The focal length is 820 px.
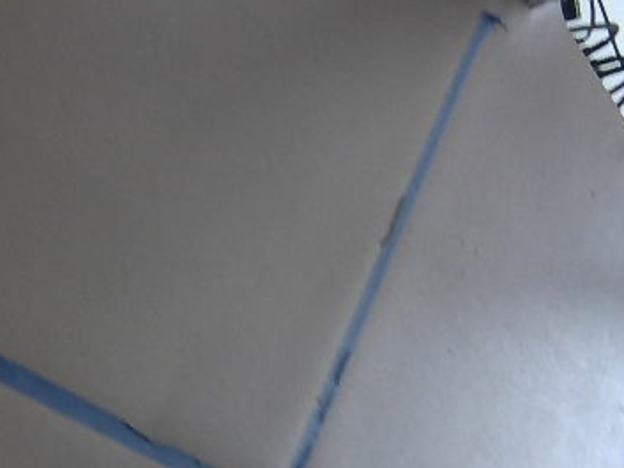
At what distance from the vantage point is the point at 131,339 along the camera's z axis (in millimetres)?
371

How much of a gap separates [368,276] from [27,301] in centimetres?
22.4

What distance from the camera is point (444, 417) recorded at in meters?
0.56

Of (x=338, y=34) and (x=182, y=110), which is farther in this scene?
(x=338, y=34)

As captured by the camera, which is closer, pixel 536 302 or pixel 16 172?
pixel 16 172

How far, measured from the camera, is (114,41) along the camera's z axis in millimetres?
341

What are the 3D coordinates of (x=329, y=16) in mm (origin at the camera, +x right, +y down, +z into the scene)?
(8, -112, 436)

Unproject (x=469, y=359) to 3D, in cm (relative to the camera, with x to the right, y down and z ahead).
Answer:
(10.7, 8.6, 57.4)

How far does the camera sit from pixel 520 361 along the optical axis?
0.62 metres

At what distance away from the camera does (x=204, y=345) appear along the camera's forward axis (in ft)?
1.33

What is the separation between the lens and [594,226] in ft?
2.22

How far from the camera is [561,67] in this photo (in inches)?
24.42

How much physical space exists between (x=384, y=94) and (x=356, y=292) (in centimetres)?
11.4

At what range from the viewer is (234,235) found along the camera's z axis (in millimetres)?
410

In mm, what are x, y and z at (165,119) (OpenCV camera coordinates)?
(-66, -51, 367)

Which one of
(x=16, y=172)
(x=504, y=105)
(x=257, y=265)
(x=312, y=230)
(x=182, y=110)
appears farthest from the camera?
(x=504, y=105)

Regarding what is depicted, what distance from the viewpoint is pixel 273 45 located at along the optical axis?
40.9 centimetres

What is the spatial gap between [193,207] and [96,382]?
93mm

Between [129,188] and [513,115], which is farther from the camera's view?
[513,115]

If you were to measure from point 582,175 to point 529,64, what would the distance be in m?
0.11

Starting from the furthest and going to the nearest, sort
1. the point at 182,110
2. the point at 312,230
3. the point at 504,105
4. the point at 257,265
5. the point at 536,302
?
1. the point at 536,302
2. the point at 504,105
3. the point at 312,230
4. the point at 257,265
5. the point at 182,110

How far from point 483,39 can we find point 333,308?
0.20 m

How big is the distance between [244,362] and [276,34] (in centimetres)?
16.7
